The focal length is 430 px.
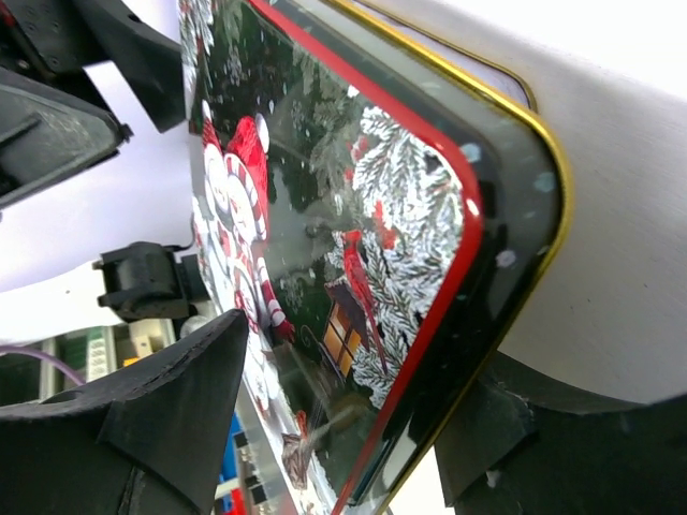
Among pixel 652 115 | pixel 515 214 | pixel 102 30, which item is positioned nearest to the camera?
pixel 515 214

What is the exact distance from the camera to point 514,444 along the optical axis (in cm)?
6.4

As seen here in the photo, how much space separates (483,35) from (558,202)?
0.264ft

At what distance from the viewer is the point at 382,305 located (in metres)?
0.085

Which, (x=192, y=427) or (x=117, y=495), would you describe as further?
(x=192, y=427)

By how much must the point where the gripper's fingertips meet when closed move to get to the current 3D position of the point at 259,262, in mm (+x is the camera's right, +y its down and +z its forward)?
(-25, -19, 0)

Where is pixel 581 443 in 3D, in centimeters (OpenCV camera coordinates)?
(2.7, 2.1, 4.8)

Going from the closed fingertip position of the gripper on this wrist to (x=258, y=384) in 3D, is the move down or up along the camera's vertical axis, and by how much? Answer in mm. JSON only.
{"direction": "down", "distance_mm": 35}

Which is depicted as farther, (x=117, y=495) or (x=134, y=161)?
(x=134, y=161)

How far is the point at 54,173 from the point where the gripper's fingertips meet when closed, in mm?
146

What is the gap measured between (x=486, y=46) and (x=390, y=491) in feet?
0.410

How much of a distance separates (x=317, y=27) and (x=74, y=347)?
276.5 cm

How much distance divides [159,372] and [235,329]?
45 mm

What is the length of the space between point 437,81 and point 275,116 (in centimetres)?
5.3

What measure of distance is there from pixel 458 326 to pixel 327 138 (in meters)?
0.049

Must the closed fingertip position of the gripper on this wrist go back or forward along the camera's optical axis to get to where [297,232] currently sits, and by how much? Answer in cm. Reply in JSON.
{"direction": "back", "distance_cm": 3.4}

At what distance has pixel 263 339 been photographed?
0.527 ft

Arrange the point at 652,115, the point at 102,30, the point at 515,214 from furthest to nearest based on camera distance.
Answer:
the point at 102,30, the point at 652,115, the point at 515,214

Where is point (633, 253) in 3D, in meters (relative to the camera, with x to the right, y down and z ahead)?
(0.064, -0.002, 0.093)

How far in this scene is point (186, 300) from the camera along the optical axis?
50.3cm

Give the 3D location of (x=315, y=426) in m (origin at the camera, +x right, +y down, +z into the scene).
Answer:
(-0.010, 0.052, 0.132)

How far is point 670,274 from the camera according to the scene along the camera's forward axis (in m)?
0.087

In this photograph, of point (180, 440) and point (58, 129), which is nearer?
point (180, 440)

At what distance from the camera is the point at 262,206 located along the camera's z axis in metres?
0.135

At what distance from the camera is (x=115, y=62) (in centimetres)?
26.3

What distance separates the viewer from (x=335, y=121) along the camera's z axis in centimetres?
8.9

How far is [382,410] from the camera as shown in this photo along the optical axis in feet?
0.305
